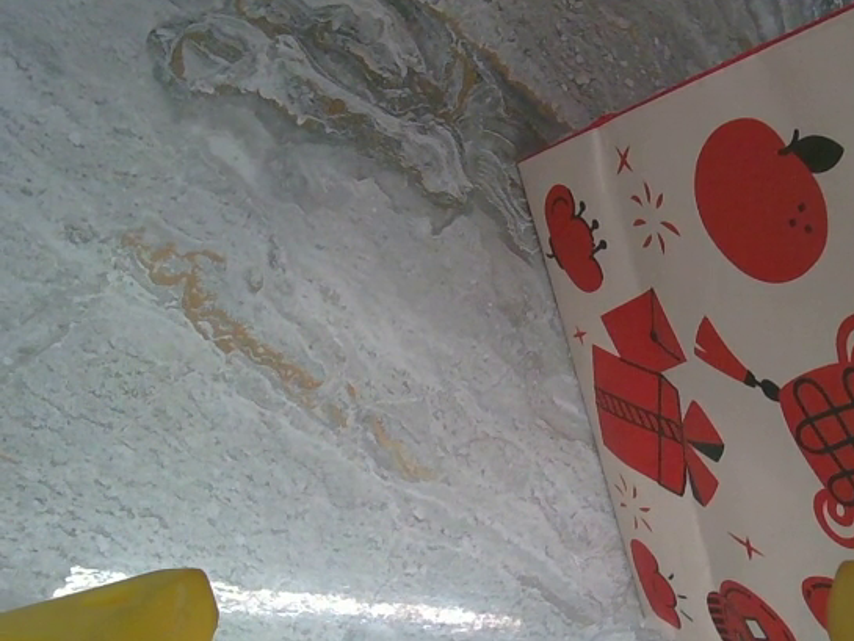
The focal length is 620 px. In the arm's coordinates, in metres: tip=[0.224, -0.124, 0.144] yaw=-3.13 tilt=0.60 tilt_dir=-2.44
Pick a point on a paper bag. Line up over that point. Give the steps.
Paper bag: pixel (771, 242)
Spot straight below the gripper: (336, 444)
Gap right in the picture ~ 0.084 m
Gap up in the picture ~ 0.061 m
Picture right, in the arm's axes = (cos(yaw), sin(yaw)) = (cos(-3.13), sin(-3.13)) = (-1.000, -0.012)
Picture up, in the arm's axes = (-sin(yaw), cos(yaw)) = (0.012, -1.000)
Move = gap right * picture right + gap up * picture up = 0.084 * (-1.000, -0.012) + 0.061 * (0.012, -1.000) = (-0.083, -0.062) m
New position = tip + move = (0.224, -0.124) + (-0.083, -0.062) = (0.141, -0.186) m
Distance to move = sqrt((-0.083)**2 + (-0.062)**2) = 0.104 m
Lined up to begin with (within 0.02 m)? 0.104 >= 0.02, so no
